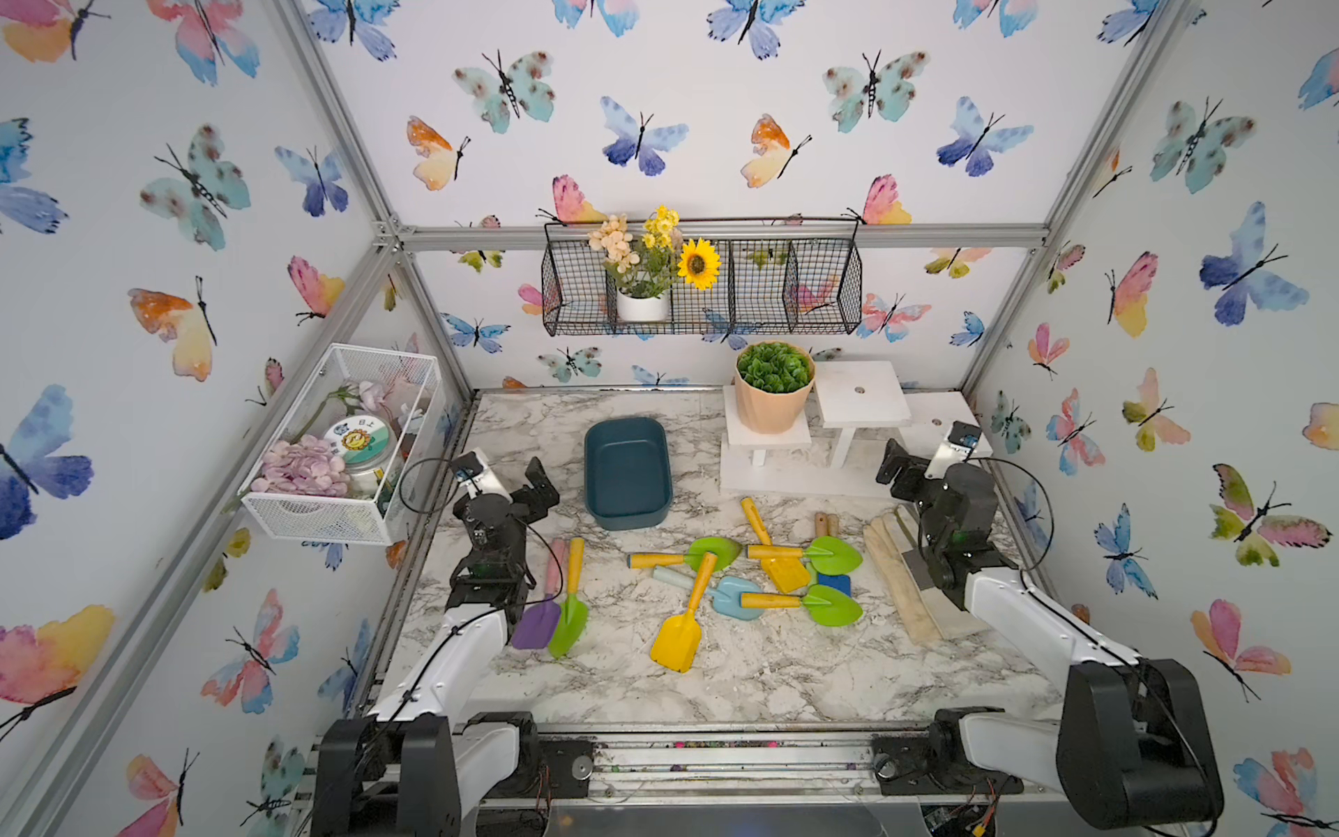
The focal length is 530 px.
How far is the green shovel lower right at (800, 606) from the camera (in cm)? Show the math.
Physical span ≈ 20.7 cm
Edges: (741, 606), (859, 606)
Span in pixels = 859 - 741 = 118 px
Distance = focal length * physical span / span in pixels = 530 * 20.7 / 118 = 93.0 cm
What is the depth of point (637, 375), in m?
1.25
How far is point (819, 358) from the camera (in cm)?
119.8
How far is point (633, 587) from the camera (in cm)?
93.1
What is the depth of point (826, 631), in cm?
88.6
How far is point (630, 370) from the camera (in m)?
1.24
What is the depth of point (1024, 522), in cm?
106.4
